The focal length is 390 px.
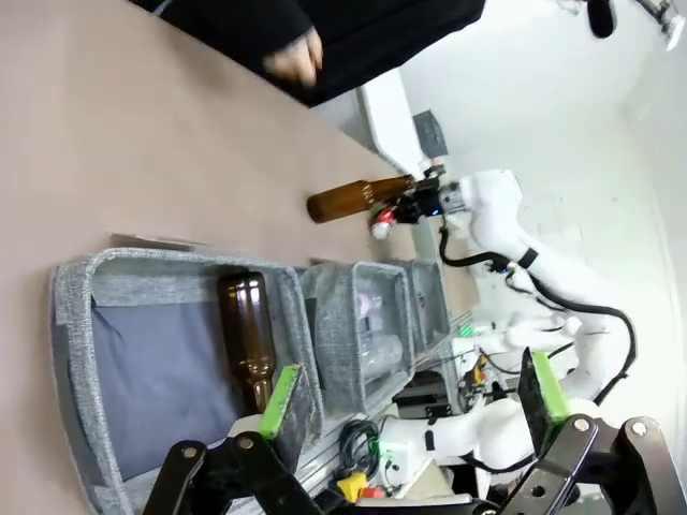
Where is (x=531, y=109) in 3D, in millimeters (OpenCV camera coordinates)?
(1693, -1379, 3030)

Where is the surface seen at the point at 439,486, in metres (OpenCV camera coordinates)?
(0.316, 0.734, 1.108)

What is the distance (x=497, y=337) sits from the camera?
210.7 centimetres

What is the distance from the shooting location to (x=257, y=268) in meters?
0.427

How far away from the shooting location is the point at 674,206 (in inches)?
93.78

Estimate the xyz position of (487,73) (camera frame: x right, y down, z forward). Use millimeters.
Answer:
(1105, -1455, 2597)

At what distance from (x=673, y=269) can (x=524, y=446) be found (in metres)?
3.075

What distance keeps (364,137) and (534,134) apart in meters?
2.874

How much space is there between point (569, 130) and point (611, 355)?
3283 millimetres

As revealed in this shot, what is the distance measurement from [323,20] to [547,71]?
270.4 cm

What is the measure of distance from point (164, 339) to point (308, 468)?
0.516 metres

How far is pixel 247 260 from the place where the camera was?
382 millimetres

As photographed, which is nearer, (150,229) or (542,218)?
(150,229)

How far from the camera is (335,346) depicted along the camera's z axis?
1.695ft

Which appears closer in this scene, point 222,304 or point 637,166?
point 222,304

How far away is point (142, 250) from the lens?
267 mm

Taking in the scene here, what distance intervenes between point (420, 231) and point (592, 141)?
2435 millimetres

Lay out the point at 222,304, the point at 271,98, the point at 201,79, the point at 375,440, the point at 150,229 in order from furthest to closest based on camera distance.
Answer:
the point at 375,440 → the point at 271,98 → the point at 201,79 → the point at 222,304 → the point at 150,229

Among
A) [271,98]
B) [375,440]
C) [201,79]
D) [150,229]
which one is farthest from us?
[375,440]

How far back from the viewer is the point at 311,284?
55.1 cm

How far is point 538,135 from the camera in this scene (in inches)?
130.11

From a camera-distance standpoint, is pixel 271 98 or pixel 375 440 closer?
pixel 271 98

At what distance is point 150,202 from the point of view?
382mm
